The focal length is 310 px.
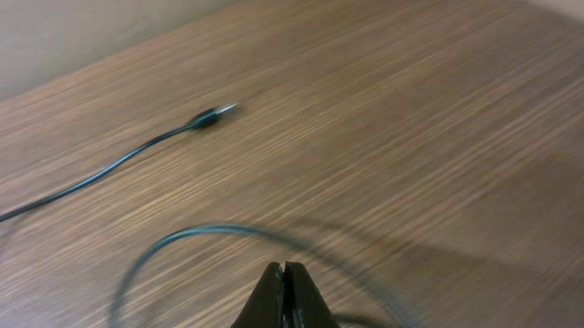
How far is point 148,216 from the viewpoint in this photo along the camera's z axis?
0.598 ft

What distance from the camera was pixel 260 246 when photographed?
0.543 feet

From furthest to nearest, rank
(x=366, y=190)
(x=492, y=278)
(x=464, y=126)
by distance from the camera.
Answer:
1. (x=464, y=126)
2. (x=366, y=190)
3. (x=492, y=278)

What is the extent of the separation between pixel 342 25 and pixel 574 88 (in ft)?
0.59

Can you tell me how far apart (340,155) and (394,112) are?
0.05m

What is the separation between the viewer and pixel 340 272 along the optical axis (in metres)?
0.15

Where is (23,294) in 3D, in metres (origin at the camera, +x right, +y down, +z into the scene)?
(-0.143, 0.069, 0.161)

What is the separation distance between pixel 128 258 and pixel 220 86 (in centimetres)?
14.2

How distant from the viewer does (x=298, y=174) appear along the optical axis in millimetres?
191

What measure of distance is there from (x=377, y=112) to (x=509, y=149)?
0.08 metres

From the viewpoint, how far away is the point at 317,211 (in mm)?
175

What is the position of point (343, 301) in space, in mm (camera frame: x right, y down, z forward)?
(24, 65, 146)

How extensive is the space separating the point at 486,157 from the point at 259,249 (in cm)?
14.4

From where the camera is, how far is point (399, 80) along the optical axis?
0.761 ft

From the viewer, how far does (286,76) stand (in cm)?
24.6

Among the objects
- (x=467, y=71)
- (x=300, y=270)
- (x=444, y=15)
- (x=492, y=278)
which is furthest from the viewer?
(x=444, y=15)

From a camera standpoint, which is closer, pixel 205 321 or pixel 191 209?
pixel 205 321

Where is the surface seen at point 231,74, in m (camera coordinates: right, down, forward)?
(-0.050, -0.074, 0.254)

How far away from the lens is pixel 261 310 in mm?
63

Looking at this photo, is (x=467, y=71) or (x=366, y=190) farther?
(x=467, y=71)

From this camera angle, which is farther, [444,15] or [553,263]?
[444,15]

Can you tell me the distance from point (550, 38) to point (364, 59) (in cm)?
14.4

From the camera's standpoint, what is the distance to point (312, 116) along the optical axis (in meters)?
0.22
